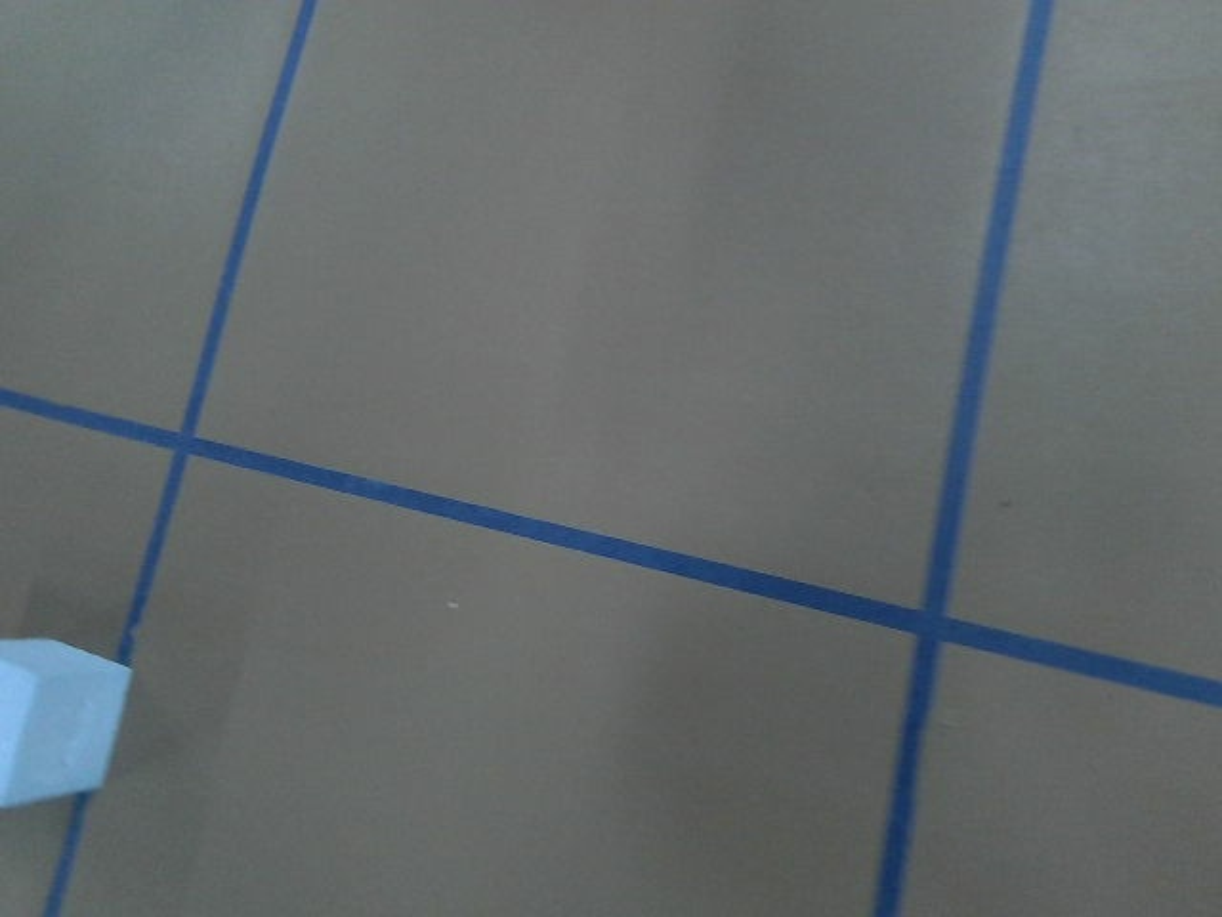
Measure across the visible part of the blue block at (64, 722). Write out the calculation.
True size ≈ 7.5 cm
Opposite edges: (64, 644), (64, 793)
Size in pixels = 793 - 644 = 149 px
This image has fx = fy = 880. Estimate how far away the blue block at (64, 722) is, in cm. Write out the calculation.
Depth = focal length · true size / size in pixels = 880 · 7.5 / 149 = 44.3 cm
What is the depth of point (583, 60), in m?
0.467
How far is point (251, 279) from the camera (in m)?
0.499
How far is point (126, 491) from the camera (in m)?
0.497
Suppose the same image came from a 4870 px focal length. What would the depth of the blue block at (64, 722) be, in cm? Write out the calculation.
Depth = focal length · true size / size in pixels = 4870 · 7.5 / 149 = 245.1 cm
